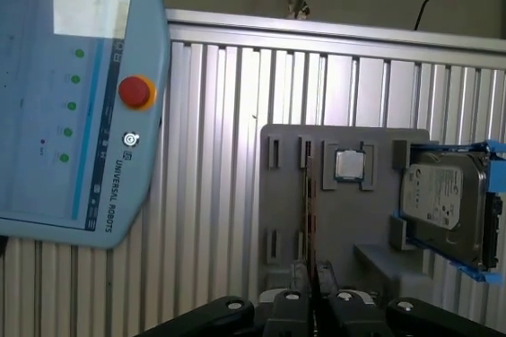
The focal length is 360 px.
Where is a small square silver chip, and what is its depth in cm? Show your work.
Position in the image: (349, 165)
Edges: (349, 150), (349, 180)
Apparent size = 180 - 150 = 30 px
True size ≈ 3.6 cm
Depth = focal length × true size / apparent size = 360 × 3.6 / 30 = 43.2 cm
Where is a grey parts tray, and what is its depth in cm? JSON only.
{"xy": [284, 198], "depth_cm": 42.2}
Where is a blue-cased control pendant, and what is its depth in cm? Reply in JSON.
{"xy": [68, 99], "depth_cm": 37.0}
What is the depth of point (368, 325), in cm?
10.0
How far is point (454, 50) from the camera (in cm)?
43.6
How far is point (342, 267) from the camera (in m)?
0.436
